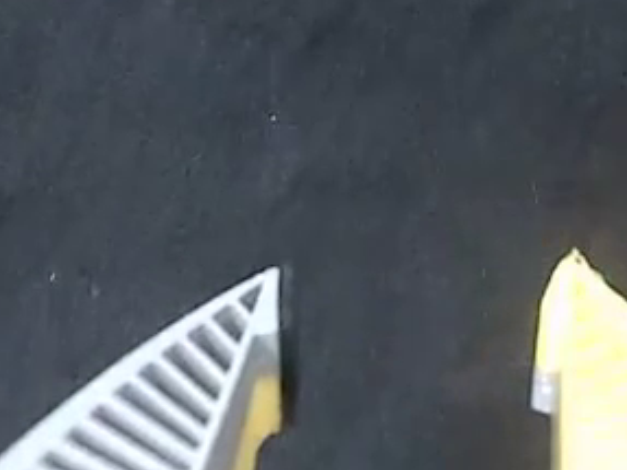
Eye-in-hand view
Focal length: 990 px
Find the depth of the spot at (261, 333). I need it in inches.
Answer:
About 4.6 in from the camera.
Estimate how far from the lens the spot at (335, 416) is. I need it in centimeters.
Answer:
Approximately 22.7 cm.
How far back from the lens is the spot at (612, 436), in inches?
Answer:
4.0 in.
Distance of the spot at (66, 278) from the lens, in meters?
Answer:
The depth is 0.229 m.
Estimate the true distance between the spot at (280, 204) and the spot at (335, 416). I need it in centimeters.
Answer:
I'd say 5.0 cm.
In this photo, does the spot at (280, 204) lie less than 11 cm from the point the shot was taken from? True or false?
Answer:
False
